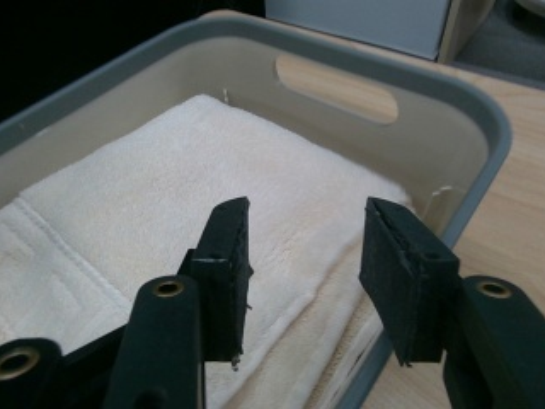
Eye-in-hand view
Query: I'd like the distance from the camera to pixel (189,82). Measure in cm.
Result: 24.3cm
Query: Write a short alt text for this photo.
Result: An open black gripper above a plastic bin with folded cream towels in it.
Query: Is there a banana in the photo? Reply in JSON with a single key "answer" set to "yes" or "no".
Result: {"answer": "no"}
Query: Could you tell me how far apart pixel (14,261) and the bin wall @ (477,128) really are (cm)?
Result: 21.0cm
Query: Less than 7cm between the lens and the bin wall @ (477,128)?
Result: no
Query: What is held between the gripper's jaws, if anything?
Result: Nothing
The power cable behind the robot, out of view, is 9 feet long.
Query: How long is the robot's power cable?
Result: 9 feet
